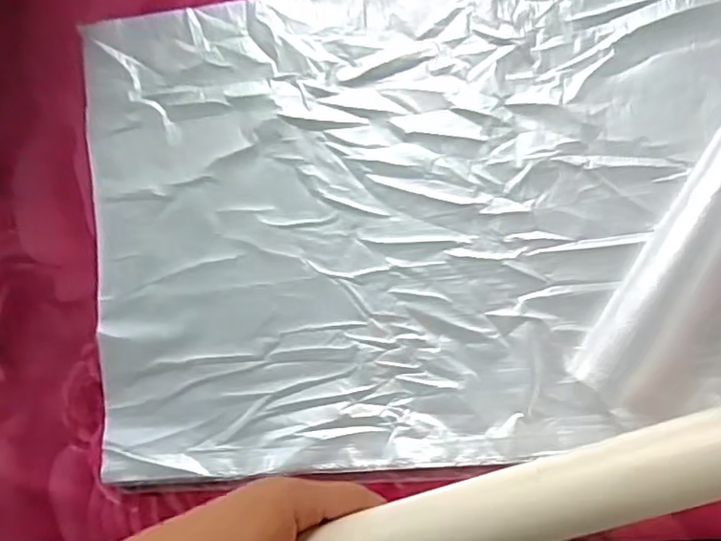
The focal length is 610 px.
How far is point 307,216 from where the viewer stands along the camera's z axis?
400 millimetres

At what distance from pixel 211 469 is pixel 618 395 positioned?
249mm

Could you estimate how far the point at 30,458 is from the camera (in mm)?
447

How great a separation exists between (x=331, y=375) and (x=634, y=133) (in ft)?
0.737

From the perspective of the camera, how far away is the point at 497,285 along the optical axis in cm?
35.1

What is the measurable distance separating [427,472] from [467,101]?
0.721 feet

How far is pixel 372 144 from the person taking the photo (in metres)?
0.390

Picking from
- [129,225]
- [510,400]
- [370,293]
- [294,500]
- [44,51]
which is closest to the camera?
[294,500]

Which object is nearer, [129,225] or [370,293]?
[370,293]

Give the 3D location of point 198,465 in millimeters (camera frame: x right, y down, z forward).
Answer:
(-96, 122, 394)

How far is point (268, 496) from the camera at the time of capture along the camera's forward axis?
0.302m

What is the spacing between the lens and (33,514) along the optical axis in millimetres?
447

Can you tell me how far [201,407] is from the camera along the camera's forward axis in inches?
15.97

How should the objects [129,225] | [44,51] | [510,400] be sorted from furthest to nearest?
1. [44,51]
2. [129,225]
3. [510,400]

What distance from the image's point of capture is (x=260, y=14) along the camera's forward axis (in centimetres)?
42.8

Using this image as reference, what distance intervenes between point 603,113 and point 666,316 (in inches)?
4.84

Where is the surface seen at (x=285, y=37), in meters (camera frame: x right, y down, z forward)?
(-0.038, -0.136, 0.420)

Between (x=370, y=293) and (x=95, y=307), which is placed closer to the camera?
(x=370, y=293)

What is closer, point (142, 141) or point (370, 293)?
point (370, 293)

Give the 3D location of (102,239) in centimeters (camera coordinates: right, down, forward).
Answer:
(-15.5, -1.4, 44.2)

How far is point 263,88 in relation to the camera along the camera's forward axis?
421 mm

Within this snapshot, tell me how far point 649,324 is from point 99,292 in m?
0.337

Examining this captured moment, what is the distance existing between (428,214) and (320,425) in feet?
0.465
